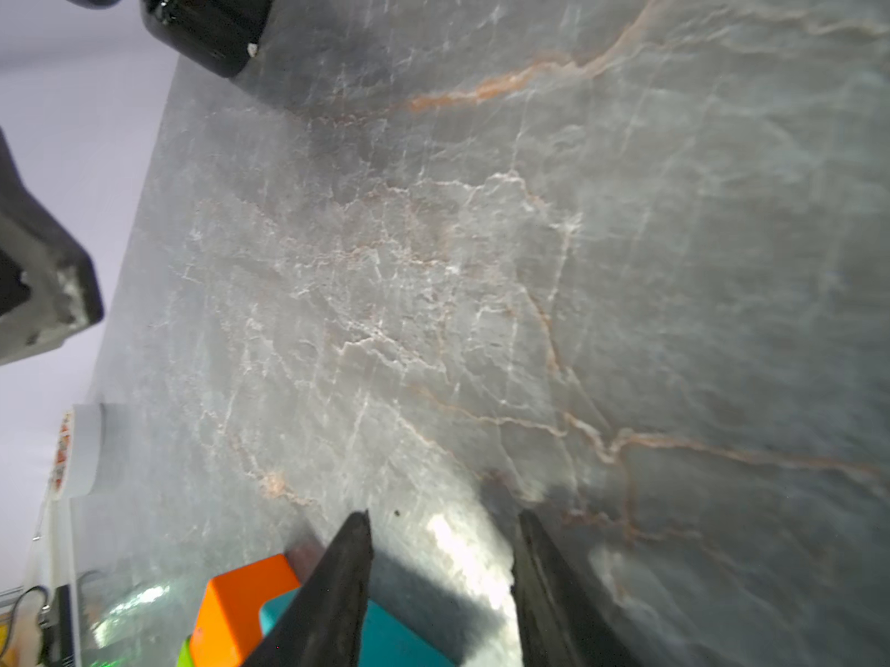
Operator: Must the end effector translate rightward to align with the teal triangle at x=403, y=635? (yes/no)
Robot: no
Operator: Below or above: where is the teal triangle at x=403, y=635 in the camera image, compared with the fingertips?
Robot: below
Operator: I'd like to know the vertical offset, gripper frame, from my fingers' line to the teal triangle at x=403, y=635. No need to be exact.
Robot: 4 cm down
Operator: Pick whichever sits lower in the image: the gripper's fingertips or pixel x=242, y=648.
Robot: pixel x=242, y=648
